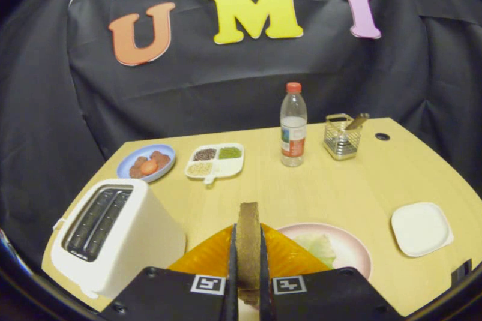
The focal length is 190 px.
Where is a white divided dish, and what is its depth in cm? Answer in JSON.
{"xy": [215, 161], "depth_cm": 52.5}
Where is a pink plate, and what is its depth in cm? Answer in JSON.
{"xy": [355, 260], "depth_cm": 21.4}
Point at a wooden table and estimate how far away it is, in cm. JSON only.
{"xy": [322, 190], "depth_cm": 40.5}
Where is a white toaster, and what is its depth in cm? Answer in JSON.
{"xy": [124, 235], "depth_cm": 14.4}
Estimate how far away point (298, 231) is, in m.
0.292
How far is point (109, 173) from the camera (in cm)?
51.1
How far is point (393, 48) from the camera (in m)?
0.634
